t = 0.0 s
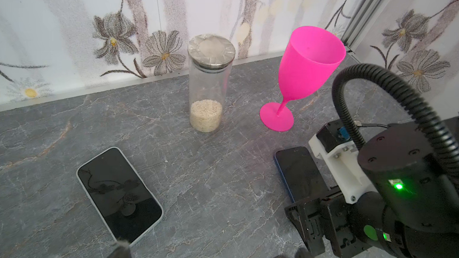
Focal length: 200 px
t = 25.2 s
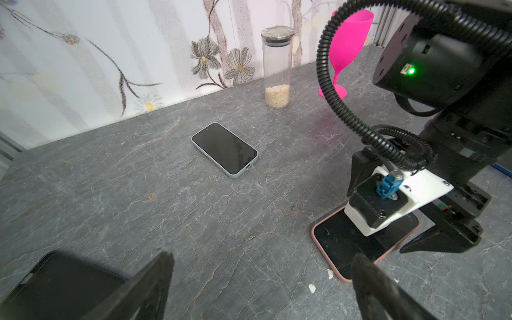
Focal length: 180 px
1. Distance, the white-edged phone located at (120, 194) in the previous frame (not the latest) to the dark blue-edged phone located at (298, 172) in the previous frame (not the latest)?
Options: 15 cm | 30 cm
30 cm
